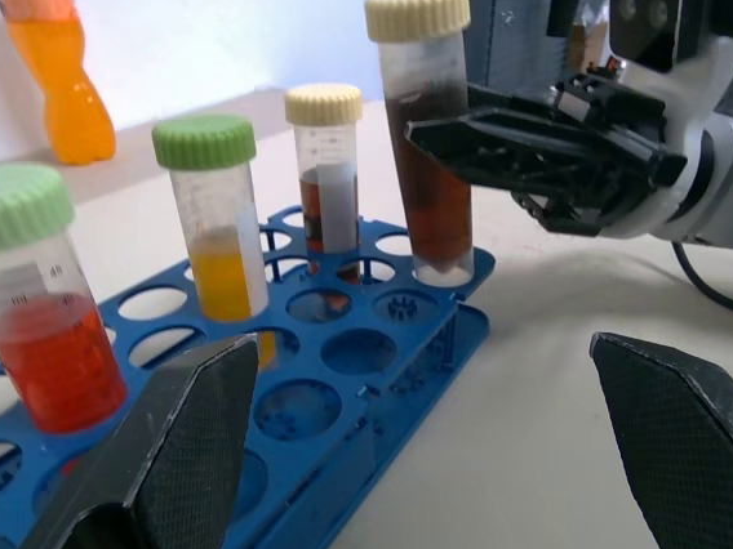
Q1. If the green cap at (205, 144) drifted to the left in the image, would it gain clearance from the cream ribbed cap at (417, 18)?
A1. yes

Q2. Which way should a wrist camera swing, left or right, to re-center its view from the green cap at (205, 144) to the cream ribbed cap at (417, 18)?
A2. right

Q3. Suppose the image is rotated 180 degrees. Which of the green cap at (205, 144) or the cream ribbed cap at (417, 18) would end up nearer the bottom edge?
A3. the cream ribbed cap

